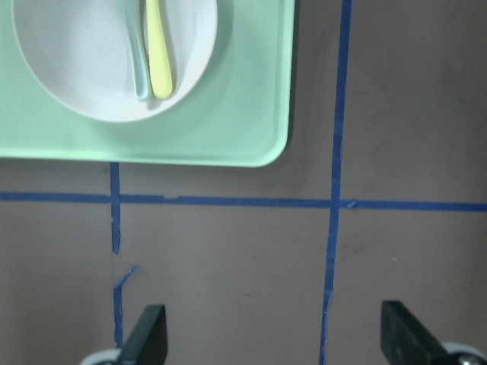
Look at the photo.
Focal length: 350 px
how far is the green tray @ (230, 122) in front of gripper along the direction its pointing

23.0 centimeters

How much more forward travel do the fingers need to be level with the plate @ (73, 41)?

21.9 centimeters

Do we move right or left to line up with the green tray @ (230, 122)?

Left

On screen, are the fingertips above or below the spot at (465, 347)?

Above

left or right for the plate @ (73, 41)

Left

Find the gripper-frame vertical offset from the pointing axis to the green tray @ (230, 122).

Up 10.1 centimeters

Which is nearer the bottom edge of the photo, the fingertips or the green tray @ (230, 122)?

The fingertips

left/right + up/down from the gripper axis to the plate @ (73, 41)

Left 19.0 centimeters, up 18.2 centimeters

